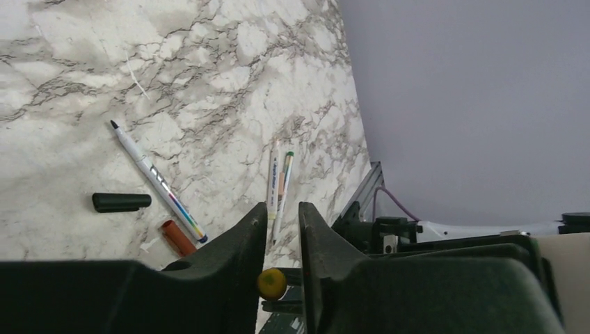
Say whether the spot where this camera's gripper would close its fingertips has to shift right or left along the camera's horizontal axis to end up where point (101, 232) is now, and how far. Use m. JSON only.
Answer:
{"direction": "left", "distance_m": 0.136}

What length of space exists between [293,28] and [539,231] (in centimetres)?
50.3

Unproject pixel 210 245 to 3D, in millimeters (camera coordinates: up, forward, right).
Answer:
(-23, 91, -26)

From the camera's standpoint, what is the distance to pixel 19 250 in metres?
0.178

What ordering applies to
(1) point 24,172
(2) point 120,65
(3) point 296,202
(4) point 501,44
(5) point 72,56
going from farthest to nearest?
(4) point 501,44 → (3) point 296,202 → (2) point 120,65 → (5) point 72,56 → (1) point 24,172

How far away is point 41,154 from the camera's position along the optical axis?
190 millimetres

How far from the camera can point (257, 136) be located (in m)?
0.386

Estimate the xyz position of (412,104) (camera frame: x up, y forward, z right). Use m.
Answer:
(0.163, 0.742, 0.282)

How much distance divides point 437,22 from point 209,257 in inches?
29.41

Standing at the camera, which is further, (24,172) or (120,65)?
(120,65)

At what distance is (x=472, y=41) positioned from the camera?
0.638m

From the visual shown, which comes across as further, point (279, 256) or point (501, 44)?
point (501, 44)

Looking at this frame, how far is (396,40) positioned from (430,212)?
45.9 cm

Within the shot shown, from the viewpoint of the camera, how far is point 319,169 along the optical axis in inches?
20.93

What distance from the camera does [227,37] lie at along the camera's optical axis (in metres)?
0.349

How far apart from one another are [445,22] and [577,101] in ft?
1.006

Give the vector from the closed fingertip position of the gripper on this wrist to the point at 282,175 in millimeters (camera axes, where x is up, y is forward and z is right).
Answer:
(12, 279, -14)

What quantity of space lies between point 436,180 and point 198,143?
671 millimetres

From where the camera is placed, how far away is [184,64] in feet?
0.959

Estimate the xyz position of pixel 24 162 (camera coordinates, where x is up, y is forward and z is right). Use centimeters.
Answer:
(0.5, 18.3, -16.7)

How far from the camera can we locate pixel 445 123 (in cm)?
72.3

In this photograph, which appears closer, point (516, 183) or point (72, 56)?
point (72, 56)

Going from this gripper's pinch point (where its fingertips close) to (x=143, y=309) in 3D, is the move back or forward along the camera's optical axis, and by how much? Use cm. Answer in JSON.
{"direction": "back", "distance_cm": 10.9}

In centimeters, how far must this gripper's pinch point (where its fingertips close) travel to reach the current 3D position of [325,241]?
5.9

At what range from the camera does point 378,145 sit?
82.1 cm

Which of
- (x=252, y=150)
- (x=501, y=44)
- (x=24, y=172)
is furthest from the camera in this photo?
(x=501, y=44)
